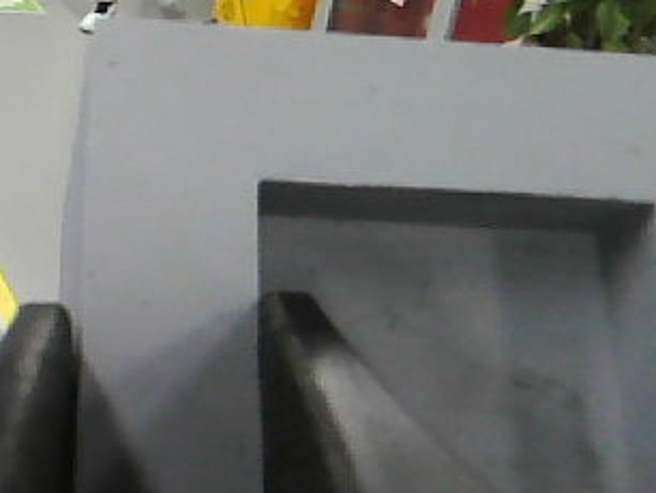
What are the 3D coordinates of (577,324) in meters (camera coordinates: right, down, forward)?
(0.031, 0.010, 0.146)

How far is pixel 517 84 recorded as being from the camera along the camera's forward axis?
0.142 m

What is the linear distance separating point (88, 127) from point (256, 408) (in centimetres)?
3.6

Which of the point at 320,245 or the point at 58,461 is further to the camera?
the point at 320,245

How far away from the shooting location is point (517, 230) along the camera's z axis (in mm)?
147

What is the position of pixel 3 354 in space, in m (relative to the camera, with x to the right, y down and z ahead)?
(-0.031, 0.011, 0.100)

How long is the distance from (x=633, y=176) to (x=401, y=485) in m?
0.072

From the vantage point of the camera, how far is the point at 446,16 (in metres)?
3.198

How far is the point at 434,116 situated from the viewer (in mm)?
136

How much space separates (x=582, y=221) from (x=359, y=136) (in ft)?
0.111

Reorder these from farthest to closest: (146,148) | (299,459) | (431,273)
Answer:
(431,273) → (146,148) → (299,459)

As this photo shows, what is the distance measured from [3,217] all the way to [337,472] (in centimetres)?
242.3

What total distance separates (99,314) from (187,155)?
0.83 inches

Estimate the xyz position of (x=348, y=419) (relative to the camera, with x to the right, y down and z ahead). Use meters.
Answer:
(0.001, 0.014, 0.094)

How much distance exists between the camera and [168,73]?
0.123m

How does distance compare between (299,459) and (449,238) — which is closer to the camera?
(299,459)

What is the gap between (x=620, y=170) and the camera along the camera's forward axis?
14.3cm

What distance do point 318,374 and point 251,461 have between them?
0.023m

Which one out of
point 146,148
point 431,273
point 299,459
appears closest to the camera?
point 299,459

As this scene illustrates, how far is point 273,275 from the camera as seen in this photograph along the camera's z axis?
0.433ft

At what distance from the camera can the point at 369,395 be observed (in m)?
0.098

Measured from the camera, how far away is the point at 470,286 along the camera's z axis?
143 millimetres

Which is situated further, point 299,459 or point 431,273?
point 431,273
